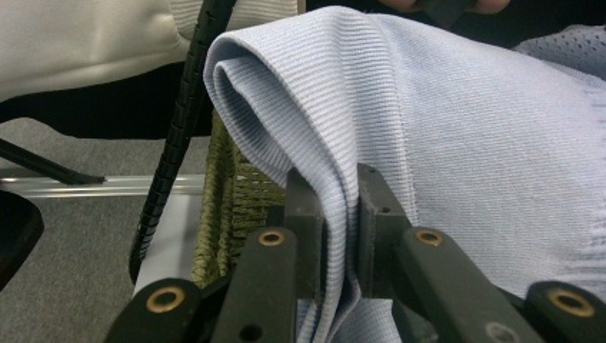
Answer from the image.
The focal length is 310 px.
Between the spot at pixel (346, 239) and the spot at pixel (93, 200), the one lying at greater depth is the spot at pixel (93, 200).
Seen from the camera, the spot at pixel (302, 139) lies at a depth of 9.1 centimetres.
In the comparison between the spot at pixel (335, 290) and the spot at pixel (195, 215), the closer to the camera is the spot at pixel (335, 290).
